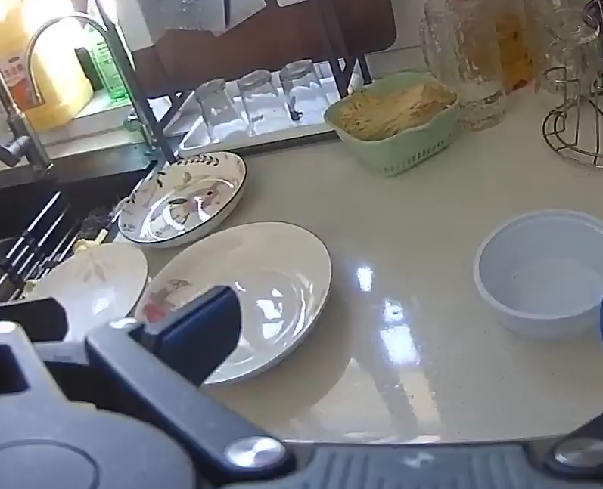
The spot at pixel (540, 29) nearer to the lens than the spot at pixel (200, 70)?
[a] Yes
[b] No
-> [a] Yes
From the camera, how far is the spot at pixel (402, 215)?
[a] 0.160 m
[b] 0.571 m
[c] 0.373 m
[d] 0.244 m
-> [b] 0.571 m
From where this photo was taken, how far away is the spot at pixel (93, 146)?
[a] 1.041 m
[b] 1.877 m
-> [a] 1.041 m
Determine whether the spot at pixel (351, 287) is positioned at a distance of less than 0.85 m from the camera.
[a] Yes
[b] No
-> [a] Yes
